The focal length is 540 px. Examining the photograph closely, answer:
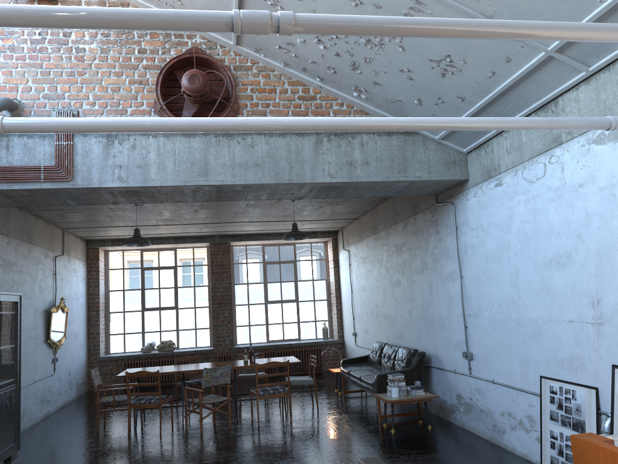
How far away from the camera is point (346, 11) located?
5.35 m

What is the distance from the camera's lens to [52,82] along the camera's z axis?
21.7 feet

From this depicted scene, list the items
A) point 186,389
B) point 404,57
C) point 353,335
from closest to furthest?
point 404,57, point 186,389, point 353,335

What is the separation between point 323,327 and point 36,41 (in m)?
10.7

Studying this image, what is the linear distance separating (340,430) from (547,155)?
488 centimetres

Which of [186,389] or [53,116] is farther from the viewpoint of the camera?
[186,389]

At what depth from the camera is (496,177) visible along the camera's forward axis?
6.51 metres

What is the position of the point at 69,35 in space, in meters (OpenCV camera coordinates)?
(-3.01, -2.46, 6.72)

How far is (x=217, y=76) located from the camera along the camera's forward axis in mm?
7218

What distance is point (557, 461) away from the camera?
17.5 ft

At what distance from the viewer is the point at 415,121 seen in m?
3.71

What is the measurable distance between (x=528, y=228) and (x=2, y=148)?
6.11 metres

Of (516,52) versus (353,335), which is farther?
(353,335)

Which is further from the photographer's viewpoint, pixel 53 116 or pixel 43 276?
pixel 43 276

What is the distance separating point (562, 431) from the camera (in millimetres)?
5314

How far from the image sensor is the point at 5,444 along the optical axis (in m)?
7.07

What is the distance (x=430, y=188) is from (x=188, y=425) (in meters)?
5.52

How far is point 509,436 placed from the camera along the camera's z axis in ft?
21.1

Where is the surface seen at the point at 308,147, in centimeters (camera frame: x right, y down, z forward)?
(0, -109, 691)

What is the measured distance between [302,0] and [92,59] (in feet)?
9.63

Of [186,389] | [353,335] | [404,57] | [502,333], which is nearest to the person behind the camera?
[404,57]

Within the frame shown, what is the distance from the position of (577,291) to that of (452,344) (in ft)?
10.1

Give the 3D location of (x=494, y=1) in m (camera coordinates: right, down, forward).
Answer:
(1.54, -1.91, 4.44)
